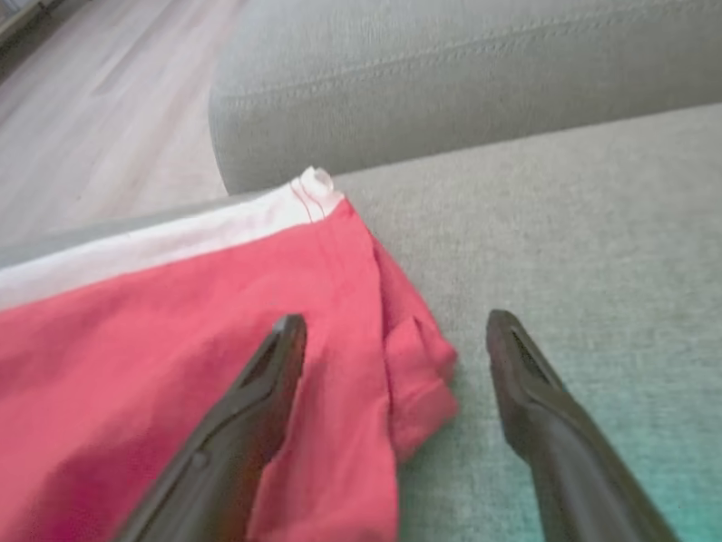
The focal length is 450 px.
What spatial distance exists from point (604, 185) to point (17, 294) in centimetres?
19.9

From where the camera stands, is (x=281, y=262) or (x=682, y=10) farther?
(x=682, y=10)

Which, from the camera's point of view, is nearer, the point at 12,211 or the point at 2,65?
the point at 12,211

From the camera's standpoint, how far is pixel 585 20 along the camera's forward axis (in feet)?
0.92

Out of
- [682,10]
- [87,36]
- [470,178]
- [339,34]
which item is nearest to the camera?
[470,178]

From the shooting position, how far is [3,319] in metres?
0.14

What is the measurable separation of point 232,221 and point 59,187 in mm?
1247

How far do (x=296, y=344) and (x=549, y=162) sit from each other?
12.1cm

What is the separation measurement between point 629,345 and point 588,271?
0.03 metres

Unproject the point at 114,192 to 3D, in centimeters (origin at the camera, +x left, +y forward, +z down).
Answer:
(55.4, 104.7, -17.5)

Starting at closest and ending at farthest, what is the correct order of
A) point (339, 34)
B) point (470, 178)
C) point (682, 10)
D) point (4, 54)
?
point (470, 178)
point (682, 10)
point (339, 34)
point (4, 54)

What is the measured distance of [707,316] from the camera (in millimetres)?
102

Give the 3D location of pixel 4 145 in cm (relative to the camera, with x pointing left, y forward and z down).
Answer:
(114.7, 149.5, -40.2)

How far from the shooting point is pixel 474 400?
0.11 m

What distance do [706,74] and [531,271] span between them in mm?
256

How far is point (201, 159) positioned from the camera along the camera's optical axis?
3.303 ft

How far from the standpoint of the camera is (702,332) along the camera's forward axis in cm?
10.0

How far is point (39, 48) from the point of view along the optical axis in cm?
214.0

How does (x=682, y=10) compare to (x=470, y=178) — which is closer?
(x=470, y=178)

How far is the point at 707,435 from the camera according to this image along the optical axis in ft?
0.28

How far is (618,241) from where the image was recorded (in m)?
0.13

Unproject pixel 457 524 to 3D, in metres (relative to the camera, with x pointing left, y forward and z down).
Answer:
(-0.020, 0.089, 0.053)

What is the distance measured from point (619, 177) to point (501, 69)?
0.19m
